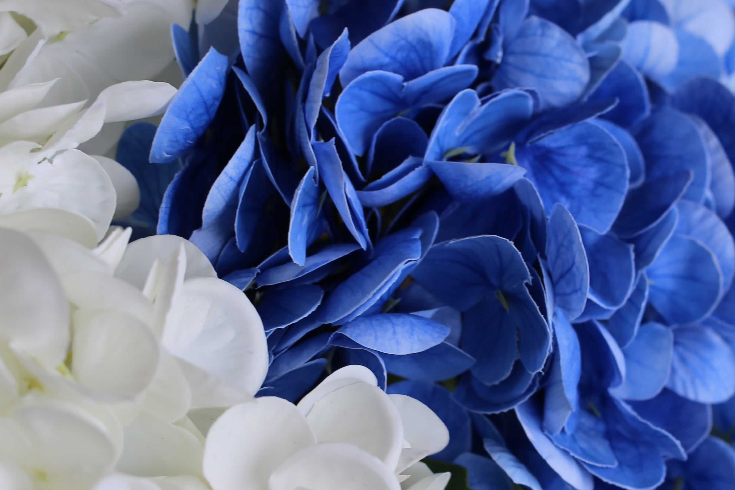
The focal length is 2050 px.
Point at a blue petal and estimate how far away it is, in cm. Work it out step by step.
Location: (471, 270)
Endpoints: (415, 279), (525, 265)
Apparent span = sqrt((525 - 415)**2 + (279 - 265)**2) = 111 px
Real span ~ 2.0 cm
Depth = focal length * real span / apparent span = 2050 * 2.0 / 111 = 36.9 cm
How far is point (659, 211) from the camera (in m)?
0.38
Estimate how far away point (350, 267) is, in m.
0.37
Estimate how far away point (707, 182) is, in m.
0.39
